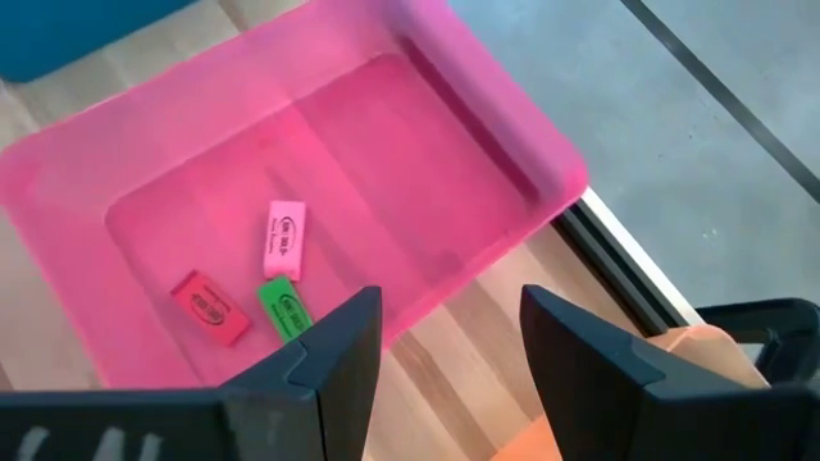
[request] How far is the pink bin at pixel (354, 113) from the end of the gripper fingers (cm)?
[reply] From the fingertips, the distance to the pink bin at pixel (354, 113) comes to 22.4 cm.
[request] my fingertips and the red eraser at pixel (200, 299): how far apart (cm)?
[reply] Distance from the claw tips to the red eraser at pixel (200, 299) is estimated at 20.0 cm.
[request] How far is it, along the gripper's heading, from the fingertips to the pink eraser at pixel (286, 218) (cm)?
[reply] Only counting the approach direction, the pink eraser at pixel (286, 218) is forward of the fingertip plane by 15.5 cm.
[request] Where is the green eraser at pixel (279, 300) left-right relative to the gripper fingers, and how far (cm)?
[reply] Taken left-right from the claw, the green eraser at pixel (279, 300) is located 9.4 cm left.
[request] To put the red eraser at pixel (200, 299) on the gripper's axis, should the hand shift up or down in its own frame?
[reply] In the gripper's own frame, the vertical direction toward the red eraser at pixel (200, 299) is down.
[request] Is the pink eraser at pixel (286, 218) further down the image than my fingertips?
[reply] No.
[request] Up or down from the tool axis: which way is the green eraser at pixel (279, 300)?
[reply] For pointing at the green eraser at pixel (279, 300), the required vertical shift in the gripper's own frame is down.
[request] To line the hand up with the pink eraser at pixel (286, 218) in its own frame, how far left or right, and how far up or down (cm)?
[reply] Aligning the claw with the pink eraser at pixel (286, 218) in the gripper frame takes 9.5 cm left and 2.9 cm down.
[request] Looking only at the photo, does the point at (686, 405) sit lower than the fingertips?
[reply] Yes.
